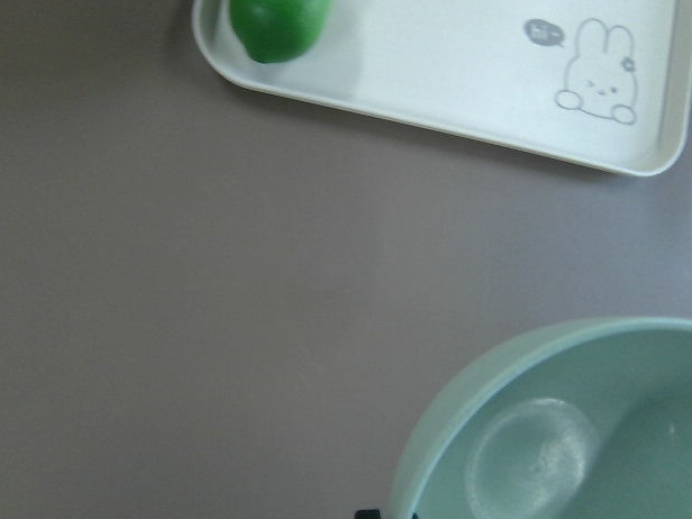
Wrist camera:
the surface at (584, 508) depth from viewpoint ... 207 mm
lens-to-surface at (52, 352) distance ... 261 mm
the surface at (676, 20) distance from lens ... 347 mm
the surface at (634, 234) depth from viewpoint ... 339 mm
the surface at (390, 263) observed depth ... 302 mm
